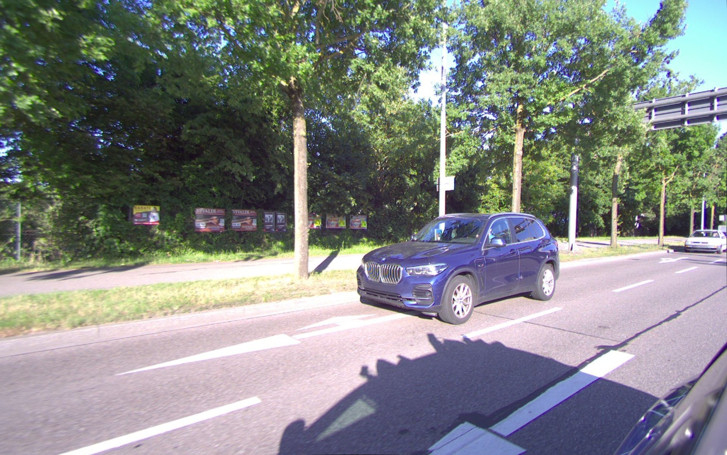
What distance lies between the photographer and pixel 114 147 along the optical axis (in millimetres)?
11911

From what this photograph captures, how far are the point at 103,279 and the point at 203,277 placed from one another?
2.10 m

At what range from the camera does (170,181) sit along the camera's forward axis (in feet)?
43.1

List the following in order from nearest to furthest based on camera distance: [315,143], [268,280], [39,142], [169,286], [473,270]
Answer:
[473,270]
[169,286]
[268,280]
[39,142]
[315,143]

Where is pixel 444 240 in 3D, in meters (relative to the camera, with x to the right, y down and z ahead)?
(1.55, 0.30, 6.80)

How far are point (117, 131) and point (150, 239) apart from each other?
3794mm

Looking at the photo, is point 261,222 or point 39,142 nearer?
point 39,142

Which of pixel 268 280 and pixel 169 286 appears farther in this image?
pixel 268 280

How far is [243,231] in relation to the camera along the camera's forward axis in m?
15.4

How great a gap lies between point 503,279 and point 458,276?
130cm

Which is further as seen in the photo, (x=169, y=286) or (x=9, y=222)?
(x=9, y=222)

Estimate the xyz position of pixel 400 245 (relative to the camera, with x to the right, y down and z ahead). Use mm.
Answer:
(756, 388, 6823)

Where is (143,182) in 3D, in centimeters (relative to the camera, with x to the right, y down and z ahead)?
(-734, -133, 1283)

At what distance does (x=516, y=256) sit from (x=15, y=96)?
8635 millimetres

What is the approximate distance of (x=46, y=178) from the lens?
1018 cm

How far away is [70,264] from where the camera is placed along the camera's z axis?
1003cm

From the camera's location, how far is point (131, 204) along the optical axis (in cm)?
1167

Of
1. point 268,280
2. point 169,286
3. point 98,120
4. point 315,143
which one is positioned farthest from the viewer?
point 315,143

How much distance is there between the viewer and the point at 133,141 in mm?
13191

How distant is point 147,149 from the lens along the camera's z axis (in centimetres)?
1499

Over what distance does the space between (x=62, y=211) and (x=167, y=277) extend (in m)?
4.57

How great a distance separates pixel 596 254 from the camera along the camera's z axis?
16292mm

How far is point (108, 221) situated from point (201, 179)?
3.55 metres
